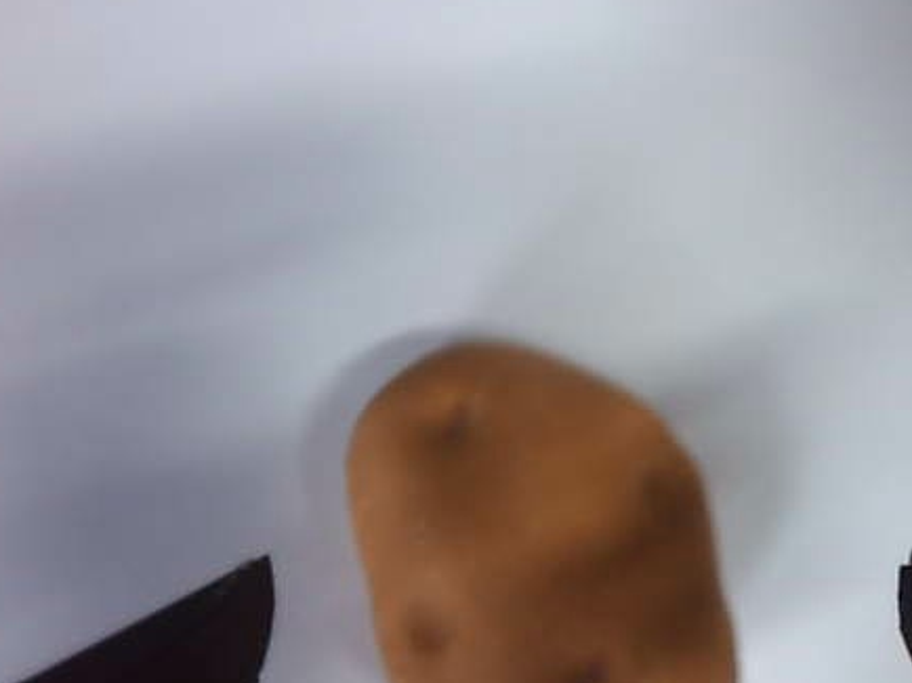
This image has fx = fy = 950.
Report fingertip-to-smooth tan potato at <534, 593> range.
1.1 in
